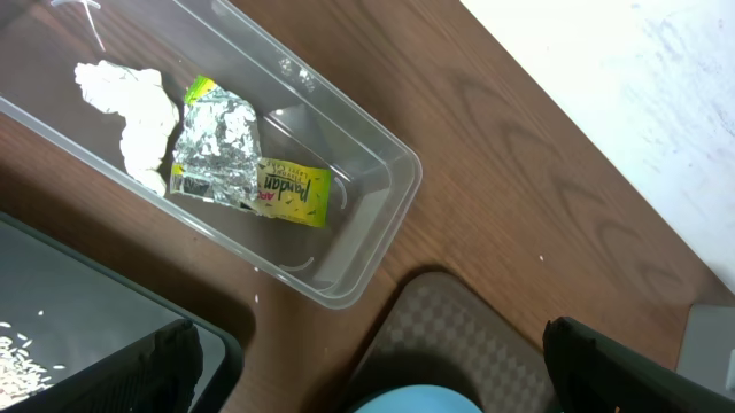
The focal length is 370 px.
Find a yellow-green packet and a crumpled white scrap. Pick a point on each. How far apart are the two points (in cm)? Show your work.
Yellow-green packet: at (293, 193), depth: about 33.0 cm
Crumpled white scrap: at (129, 101), depth: about 26.8 cm
Offset in the image plane: about 12.5 cm
Depth offset = 33.0 - 26.8 = 6.2 cm
Total distance = sqrt(offset in the image plane^2 + depth offset^2) = sqrt(12.5^2 + 6.2^2) = 14.0 cm
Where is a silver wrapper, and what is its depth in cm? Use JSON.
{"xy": [218, 149], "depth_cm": 29.1}
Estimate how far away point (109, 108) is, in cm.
26.5
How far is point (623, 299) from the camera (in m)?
0.516
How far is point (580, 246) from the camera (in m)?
0.496
